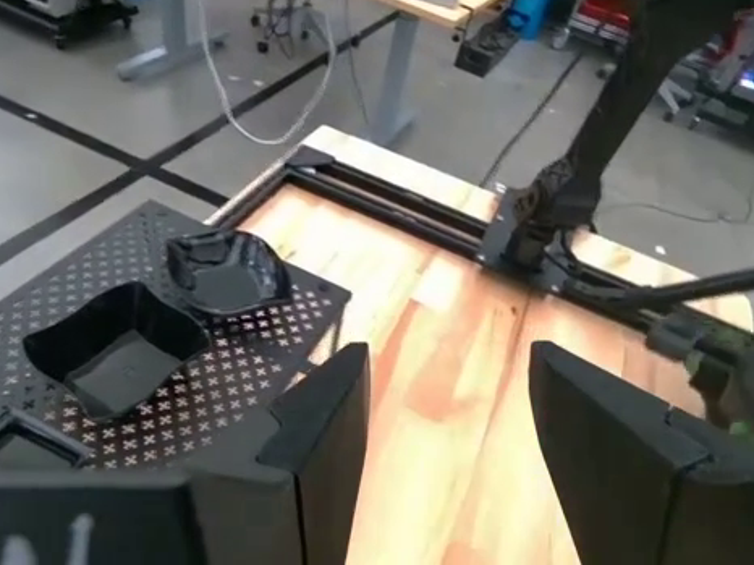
Do you need to move left to be aligned with the glossy black teardrop-shaped mini plate at (227, 267)? Write 1 for yes and 0 for no.
1
Along the line the hand is pointing, how far ahead of the fingertips does the glossy black teardrop-shaped mini plate at (227, 267) lie? Tell me briefly.
It's 31.8 cm.
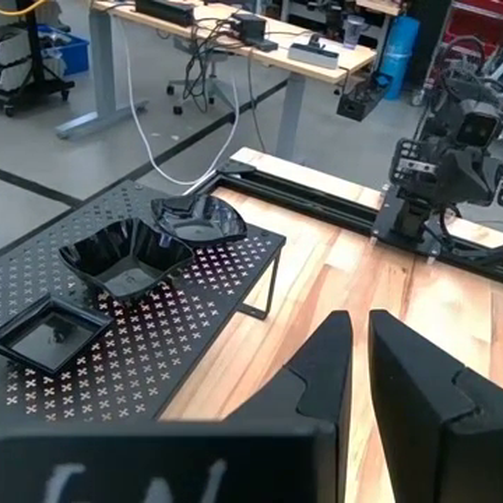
Do you need to move left to be aligned with the square mini plate at (55, 329)? Write 1 for yes and 0 for no.
1
Along the line the hand is pointing, how far ahead of the fingertips does the square mini plate at (55, 329) lie? Tell me briefly.
It's 21.5 cm.
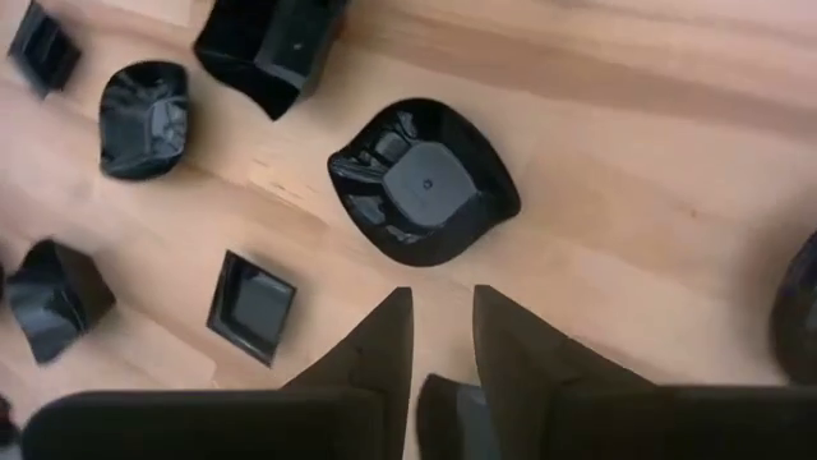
Do you need to move left to be aligned with the glossy black mini plate at (253, 295)? Write 1 for yes and 0 for no.
1
Along the line the hand is pointing, how far ahead of the fingertips does the glossy black mini plate at (253, 295) lie? Tell me briefly.
It's 16.3 cm.
